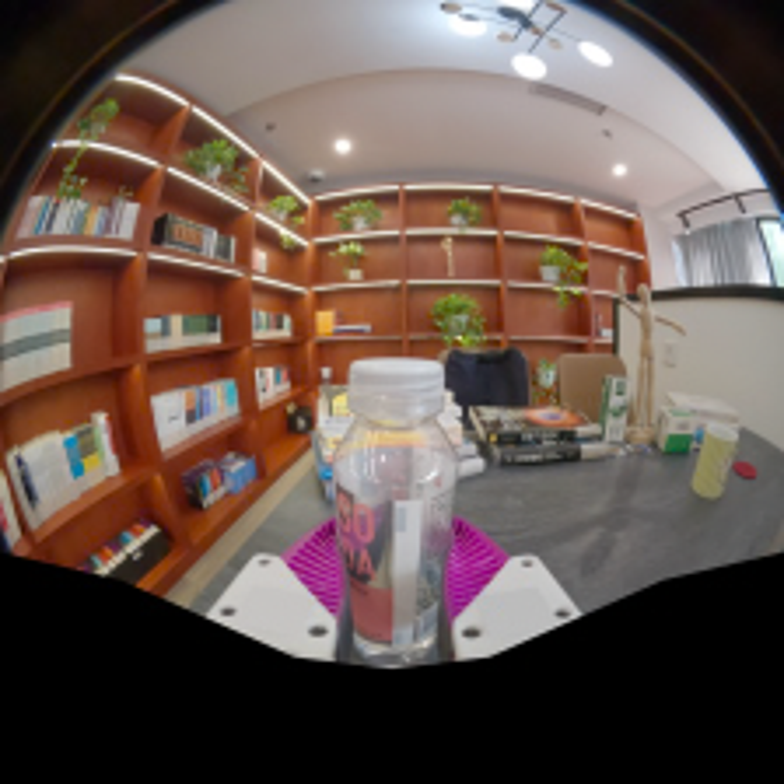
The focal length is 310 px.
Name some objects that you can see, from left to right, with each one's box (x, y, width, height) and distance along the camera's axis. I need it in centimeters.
wooden bookshelf: [0, 74, 651, 521], 235.9 cm
green potted plant: [266, 196, 38, 56], 194.6 cm
green potted plant: [329, 242, 35, 38], 237.4 cm
green potted plant: [332, 200, 50, 31], 224.7 cm
green potted plant: [430, 294, 56, 52], 231.4 cm
black office chair: [444, 346, 84, 84], 110.5 cm
green potted plant: [448, 196, 35, 32], 212.4 cm
green potted plant: [539, 245, 49, 63], 207.1 cm
green and white box: [598, 374, 32, 70], 47.5 cm
wooden mannequin figure: [620, 266, 66, 178], 48.5 cm

